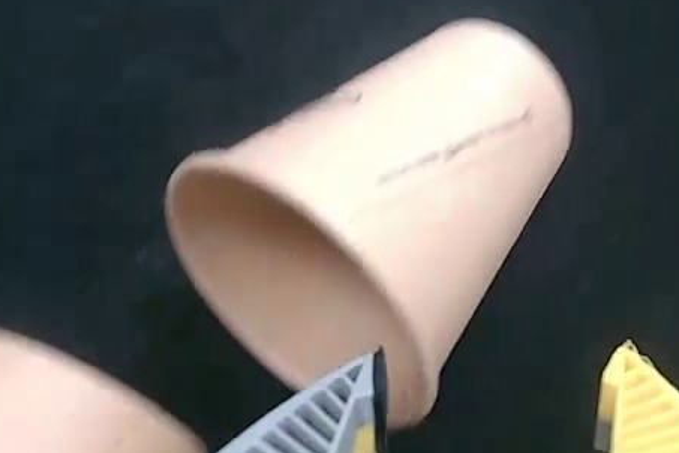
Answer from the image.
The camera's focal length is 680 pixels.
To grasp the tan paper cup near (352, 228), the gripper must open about 0.06 m.
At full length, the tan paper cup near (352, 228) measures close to 0.10 m.
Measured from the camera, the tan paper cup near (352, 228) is 0.12 m away.
